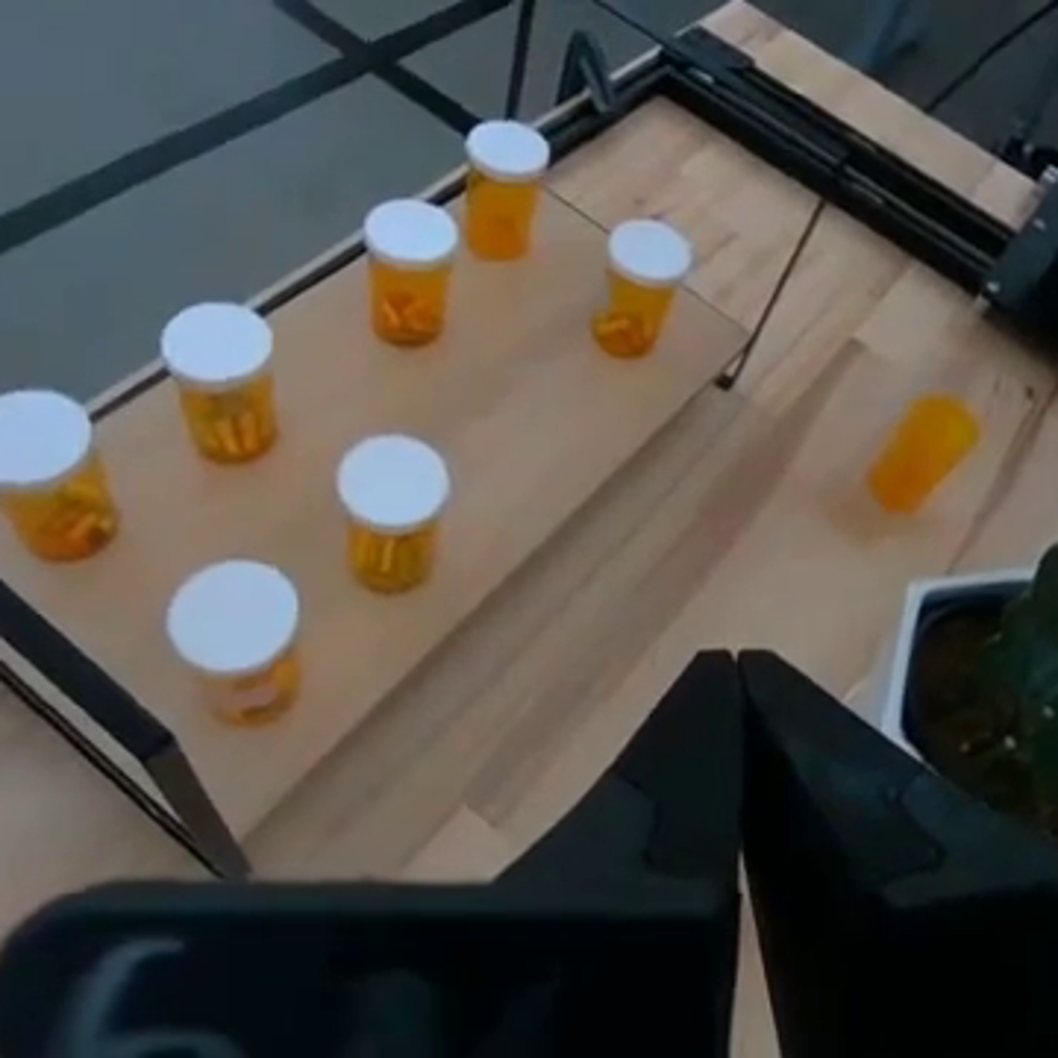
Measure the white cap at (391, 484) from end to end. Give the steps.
True size ~ 4.5 cm
Edge pixels: (336, 484), (448, 484)
Size in pixels = 448 - 336 = 112 px
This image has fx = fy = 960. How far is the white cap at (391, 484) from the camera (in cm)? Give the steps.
Distance from the camera = focal length * true size / size in pixels = 960 * 4.5 / 112 = 38.6 cm
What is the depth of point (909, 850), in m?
0.063
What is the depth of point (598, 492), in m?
0.507
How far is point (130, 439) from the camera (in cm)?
44.8
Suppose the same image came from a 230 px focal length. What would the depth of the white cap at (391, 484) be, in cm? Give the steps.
Distance from the camera = focal length * true size / size in pixels = 230 * 4.5 / 112 = 9.2 cm
